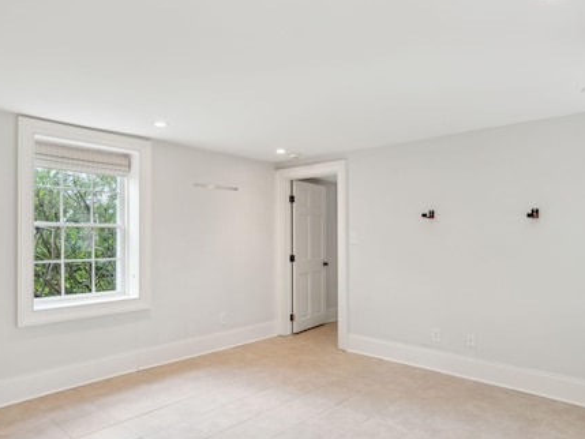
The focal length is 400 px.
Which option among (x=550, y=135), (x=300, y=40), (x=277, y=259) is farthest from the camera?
(x=277, y=259)

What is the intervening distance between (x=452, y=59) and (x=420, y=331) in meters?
2.75

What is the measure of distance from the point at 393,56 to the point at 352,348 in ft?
10.9

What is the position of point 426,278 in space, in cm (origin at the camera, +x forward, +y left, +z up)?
(409, -135, -61)

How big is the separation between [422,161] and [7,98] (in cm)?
359

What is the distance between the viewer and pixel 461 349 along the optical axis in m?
3.82

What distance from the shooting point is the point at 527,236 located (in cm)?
349

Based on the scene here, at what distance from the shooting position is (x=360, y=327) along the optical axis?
14.9 ft

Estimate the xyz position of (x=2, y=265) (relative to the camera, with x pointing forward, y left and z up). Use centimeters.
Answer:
(317, 231, -37)

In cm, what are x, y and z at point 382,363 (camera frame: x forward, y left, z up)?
(418, -95, -152)

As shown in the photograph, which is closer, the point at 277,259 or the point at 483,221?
the point at 483,221

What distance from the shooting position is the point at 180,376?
3.73 metres

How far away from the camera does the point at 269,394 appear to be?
331 cm

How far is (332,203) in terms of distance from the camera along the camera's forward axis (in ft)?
21.3

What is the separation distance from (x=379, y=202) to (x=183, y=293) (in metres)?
2.37

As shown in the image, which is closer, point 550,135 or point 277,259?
point 550,135

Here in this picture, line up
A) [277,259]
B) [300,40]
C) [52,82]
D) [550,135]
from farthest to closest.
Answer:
[277,259] → [550,135] → [52,82] → [300,40]

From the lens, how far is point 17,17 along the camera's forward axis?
1.85 m

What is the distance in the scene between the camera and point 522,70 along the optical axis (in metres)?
2.46

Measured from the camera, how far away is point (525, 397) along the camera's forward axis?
130 inches

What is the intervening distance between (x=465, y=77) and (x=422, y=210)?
5.89 ft

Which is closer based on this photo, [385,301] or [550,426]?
[550,426]

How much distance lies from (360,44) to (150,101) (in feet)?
5.31
